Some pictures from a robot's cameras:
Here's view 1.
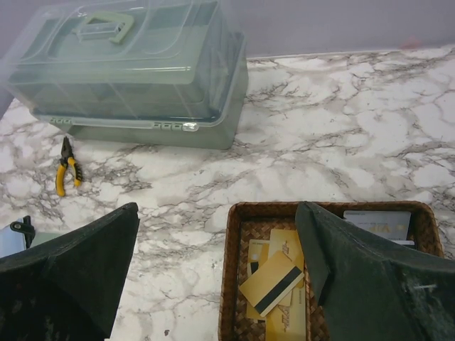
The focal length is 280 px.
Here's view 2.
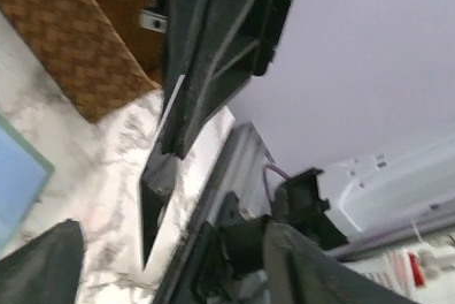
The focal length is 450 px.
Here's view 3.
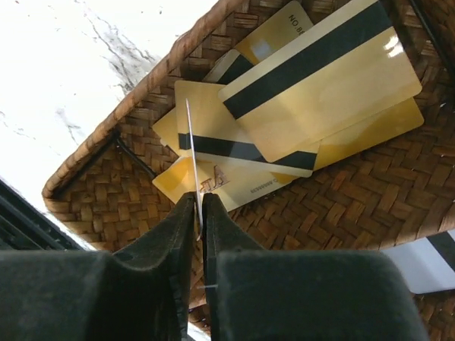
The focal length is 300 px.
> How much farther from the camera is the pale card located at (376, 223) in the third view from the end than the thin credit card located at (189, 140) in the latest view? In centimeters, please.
20.6 cm.
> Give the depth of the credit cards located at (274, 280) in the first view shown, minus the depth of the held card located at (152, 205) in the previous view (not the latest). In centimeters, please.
19.9 cm.
